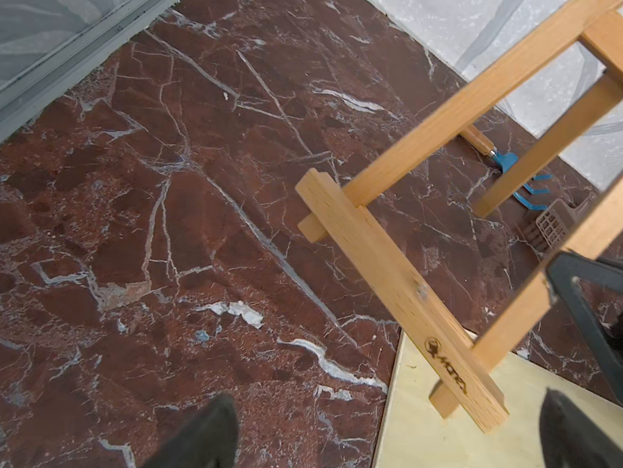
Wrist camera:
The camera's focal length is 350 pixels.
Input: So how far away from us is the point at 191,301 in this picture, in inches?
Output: 12.9 in
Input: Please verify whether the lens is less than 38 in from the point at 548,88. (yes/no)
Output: yes
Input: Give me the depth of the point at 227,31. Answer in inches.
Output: 16.7 in
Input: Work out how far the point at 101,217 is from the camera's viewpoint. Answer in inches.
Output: 12.9 in
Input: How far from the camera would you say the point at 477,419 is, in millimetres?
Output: 204 mm
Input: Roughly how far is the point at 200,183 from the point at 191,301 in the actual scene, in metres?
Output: 0.102 m
